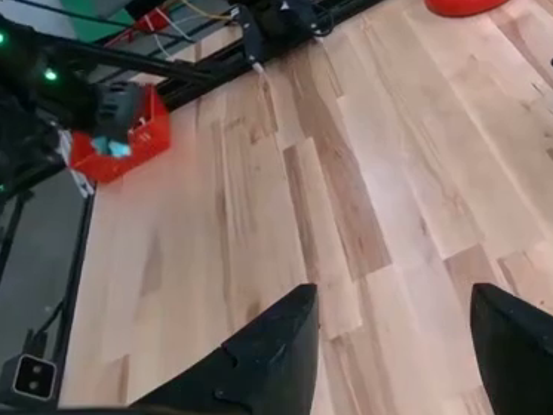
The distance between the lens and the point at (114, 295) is 63cm.
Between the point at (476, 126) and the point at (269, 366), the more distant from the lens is the point at (476, 126).
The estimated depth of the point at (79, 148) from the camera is 80cm.
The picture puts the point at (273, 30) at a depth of 75cm.
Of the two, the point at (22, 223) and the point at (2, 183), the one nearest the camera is the point at (2, 183).
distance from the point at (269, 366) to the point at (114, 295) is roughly 60cm
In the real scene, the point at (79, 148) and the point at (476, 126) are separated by 60cm, point to point.
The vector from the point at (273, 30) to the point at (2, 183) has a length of 56cm.
